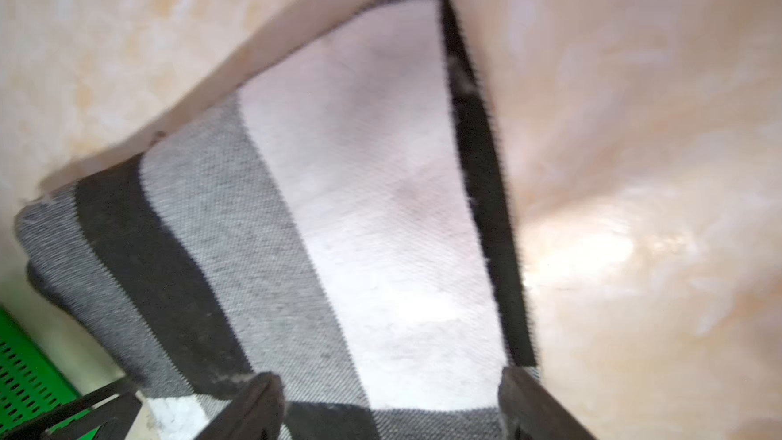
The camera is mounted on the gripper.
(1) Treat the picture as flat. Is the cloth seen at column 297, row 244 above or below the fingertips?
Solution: The cloth seen at column 297, row 244 appears above the fingertips in the picture.
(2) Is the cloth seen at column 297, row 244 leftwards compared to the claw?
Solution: yes
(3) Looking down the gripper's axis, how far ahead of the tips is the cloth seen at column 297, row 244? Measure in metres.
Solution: 0.058 m along the approach axis.
